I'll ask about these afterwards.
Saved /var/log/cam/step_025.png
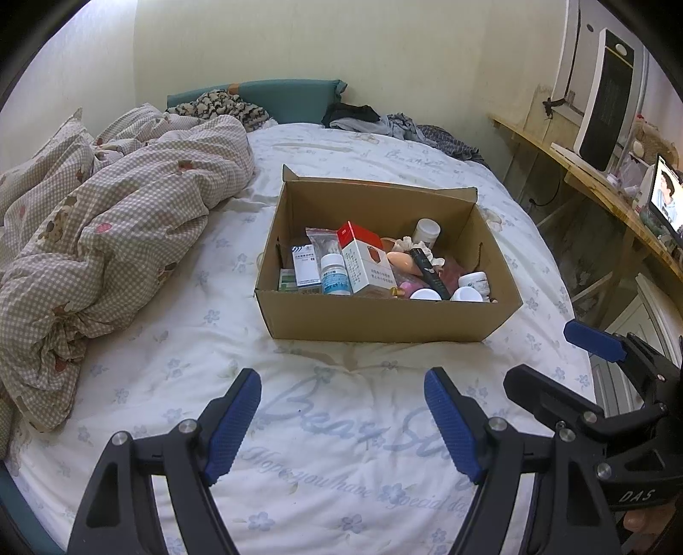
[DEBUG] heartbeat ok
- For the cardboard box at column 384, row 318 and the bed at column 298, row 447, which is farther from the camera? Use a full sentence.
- In terms of distance to the camera, between the cardboard box at column 384, row 318 and the bed at column 298, row 447 the larger belongs to the cardboard box.
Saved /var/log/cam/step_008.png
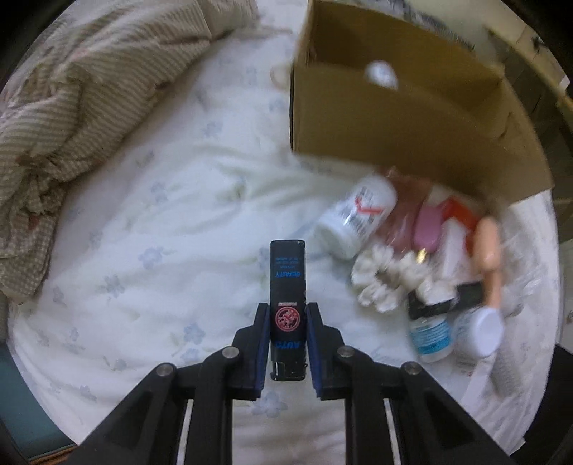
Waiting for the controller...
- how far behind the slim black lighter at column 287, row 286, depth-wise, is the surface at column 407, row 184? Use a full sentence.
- With the slim black lighter at column 287, row 286 set to zero depth, the surface at column 407, row 184 sits at 5.2 cm.
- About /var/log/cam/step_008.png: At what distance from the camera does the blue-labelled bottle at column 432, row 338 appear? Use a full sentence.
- From the lens, the blue-labelled bottle at column 432, row 338 is about 12.2 cm away.
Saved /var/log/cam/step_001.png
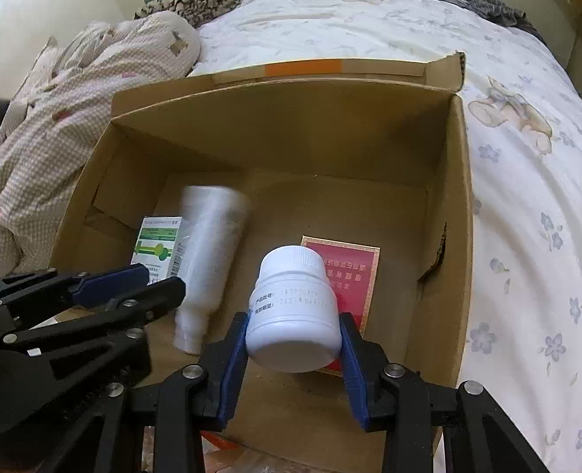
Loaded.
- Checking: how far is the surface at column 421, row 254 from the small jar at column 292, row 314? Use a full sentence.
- Measured in 3D, the distance from the surface at column 421, row 254 to the small jar at column 292, row 314 is 12.7 cm.
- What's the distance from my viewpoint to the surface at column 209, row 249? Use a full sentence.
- Relative to the camera, the surface at column 209, row 249 sits at a depth of 19.1 cm.
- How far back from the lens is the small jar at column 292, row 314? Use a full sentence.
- The small jar at column 292, row 314 appears at a camera distance of 9.6 cm.
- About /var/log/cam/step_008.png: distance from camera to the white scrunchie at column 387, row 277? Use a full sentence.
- The camera sees the white scrunchie at column 387, row 277 at a depth of 13.7 cm.
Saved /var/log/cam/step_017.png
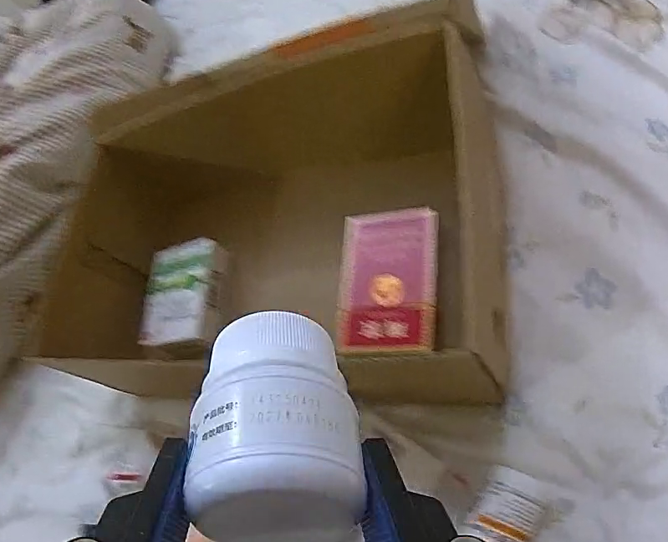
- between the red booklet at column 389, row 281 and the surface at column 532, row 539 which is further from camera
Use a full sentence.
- Comparing the surface at column 532, row 539 and the red booklet at column 389, row 281, the more distant object is the red booklet at column 389, row 281.
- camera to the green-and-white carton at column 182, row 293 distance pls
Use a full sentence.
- From the viewpoint of this photo, the green-and-white carton at column 182, row 293 is 35.3 cm away.
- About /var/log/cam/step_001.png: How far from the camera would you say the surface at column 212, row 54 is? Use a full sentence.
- From where the picture was taken, the surface at column 212, row 54 is about 45.4 cm away.
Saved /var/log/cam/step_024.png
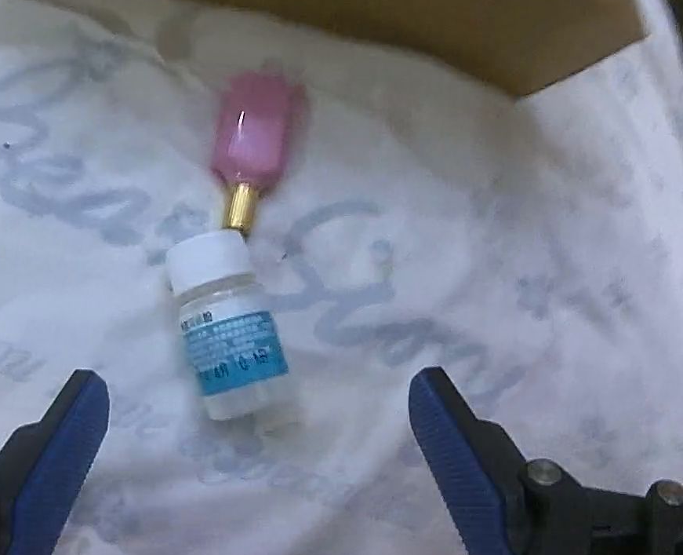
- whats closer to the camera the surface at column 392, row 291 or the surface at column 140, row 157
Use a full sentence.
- Comparing the surface at column 392, row 291 and the surface at column 140, row 157, the smaller distance from the camera belongs to the surface at column 140, row 157.
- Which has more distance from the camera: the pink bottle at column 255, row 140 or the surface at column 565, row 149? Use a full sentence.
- As for the surface at column 565, row 149 and the pink bottle at column 255, row 140, the farther away is the surface at column 565, row 149.
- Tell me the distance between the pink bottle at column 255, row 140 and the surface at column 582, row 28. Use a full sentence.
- A straight line from the pink bottle at column 255, row 140 to the surface at column 582, row 28 would be 15.1 cm long.
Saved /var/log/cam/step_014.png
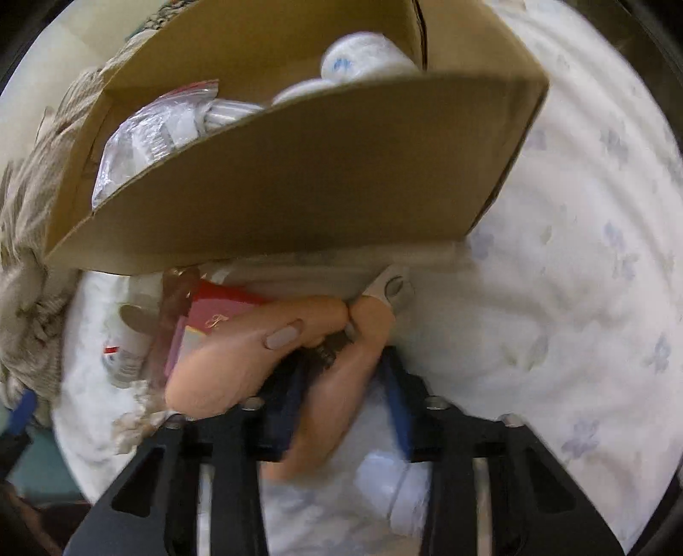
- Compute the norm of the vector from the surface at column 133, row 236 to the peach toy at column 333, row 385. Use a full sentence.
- Taking depth into account, the surface at column 133, row 236 and the peach toy at column 333, row 385 are 10.2 cm apart.
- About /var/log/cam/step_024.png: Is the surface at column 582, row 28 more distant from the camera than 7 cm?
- Yes
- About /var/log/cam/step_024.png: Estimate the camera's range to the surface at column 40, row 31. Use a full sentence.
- The z-distance from the camera to the surface at column 40, row 31 is 13.8 cm.
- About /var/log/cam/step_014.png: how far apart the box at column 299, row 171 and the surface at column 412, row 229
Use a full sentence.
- The 3D distance between the box at column 299, row 171 and the surface at column 412, row 229 comes to 5.5 cm.
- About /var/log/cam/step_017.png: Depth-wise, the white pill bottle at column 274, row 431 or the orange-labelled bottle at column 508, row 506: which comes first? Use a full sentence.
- Comparing how far the white pill bottle at column 274, row 431 and the orange-labelled bottle at column 508, row 506 are from the camera, the nearer is the white pill bottle.
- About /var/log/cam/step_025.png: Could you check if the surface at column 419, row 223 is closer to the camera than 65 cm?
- Yes
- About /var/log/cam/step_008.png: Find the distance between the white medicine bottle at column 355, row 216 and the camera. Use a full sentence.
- The camera sees the white medicine bottle at column 355, row 216 at a depth of 12.9 cm.
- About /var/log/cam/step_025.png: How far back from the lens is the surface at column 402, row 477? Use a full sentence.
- In camera coordinates, the surface at column 402, row 477 has a depth of 20.0 cm.
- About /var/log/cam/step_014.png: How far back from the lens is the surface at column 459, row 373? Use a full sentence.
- The camera sees the surface at column 459, row 373 at a depth of 9.5 cm.
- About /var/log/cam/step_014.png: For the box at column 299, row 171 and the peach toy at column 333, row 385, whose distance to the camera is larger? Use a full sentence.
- Of the box at column 299, row 171 and the peach toy at column 333, row 385, the one sitting further away is the peach toy.
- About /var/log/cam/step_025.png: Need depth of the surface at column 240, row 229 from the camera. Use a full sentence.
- The picture puts the surface at column 240, row 229 at a depth of 40.7 cm.
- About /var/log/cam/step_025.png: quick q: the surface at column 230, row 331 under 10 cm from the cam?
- No
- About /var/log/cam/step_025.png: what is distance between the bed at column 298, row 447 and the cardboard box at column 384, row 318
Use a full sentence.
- A straight line from the bed at column 298, row 447 to the cardboard box at column 384, row 318 would be 15.1 cm long.
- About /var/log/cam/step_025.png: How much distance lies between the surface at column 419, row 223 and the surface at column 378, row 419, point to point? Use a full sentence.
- The surface at column 378, row 419 lies at a distance from the surface at column 419, row 223 of about 26.5 cm.
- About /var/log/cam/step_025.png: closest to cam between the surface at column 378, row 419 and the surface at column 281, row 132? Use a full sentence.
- Between the surface at column 378, row 419 and the surface at column 281, row 132, the one more in the foreground is the surface at column 378, row 419.
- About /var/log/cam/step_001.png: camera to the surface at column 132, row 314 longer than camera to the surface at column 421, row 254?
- No
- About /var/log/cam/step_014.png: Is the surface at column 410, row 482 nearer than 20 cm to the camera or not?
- Yes
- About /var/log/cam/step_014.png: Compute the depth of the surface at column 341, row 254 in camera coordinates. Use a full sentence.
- The surface at column 341, row 254 is at a depth of 12.2 cm.
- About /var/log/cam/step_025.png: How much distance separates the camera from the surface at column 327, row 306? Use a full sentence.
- The depth of the surface at column 327, row 306 is 23.8 cm.
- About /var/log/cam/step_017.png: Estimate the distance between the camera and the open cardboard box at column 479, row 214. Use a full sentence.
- From where the picture was taken, the open cardboard box at column 479, row 214 is about 21.9 cm away.
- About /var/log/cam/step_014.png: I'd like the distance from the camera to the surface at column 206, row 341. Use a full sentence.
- The surface at column 206, row 341 lies at roughly 8.5 cm from the camera.
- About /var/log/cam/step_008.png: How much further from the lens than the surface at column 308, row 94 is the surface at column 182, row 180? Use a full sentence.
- Relative to the camera, the surface at column 182, row 180 is deeper than the surface at column 308, row 94 by 5.2 cm.
